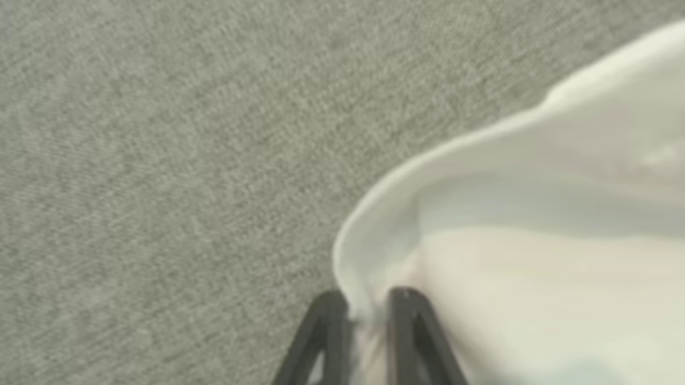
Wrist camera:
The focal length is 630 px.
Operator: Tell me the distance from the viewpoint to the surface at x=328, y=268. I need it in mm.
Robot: 101
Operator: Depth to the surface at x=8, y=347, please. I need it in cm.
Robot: 10.9
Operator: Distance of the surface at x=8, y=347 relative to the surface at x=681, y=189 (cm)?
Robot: 11.2
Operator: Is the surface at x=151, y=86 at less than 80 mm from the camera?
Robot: nope
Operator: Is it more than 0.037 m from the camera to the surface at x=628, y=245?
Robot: yep
